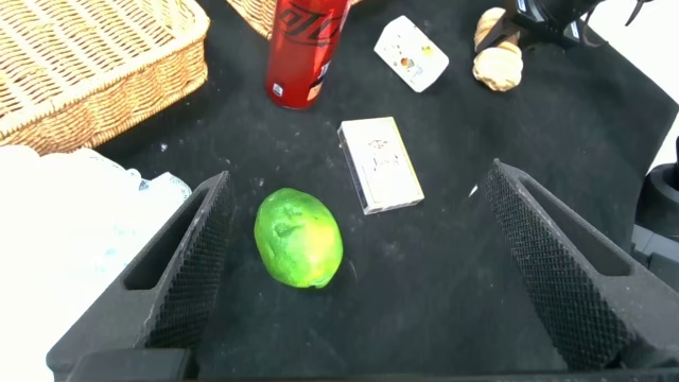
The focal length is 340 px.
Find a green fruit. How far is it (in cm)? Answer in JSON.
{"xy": [298, 238], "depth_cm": 24.6}
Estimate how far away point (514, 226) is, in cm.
10.5
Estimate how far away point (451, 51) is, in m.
0.475
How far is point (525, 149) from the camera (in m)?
0.442
